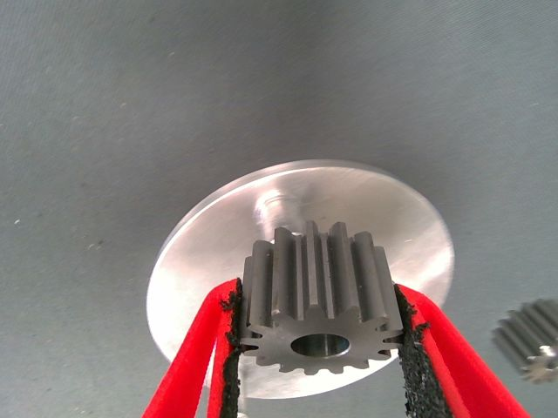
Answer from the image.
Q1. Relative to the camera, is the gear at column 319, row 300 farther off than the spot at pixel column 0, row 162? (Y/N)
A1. N.

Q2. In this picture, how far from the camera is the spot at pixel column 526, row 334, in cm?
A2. Approx. 18.1cm.

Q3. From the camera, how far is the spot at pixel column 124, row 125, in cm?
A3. Approx. 10.4cm.

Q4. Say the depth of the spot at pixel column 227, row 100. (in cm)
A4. Approx. 10.6cm.

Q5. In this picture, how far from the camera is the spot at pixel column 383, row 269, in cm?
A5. Approx. 8.9cm.

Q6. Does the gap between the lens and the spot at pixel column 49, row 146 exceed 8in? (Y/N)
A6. N.

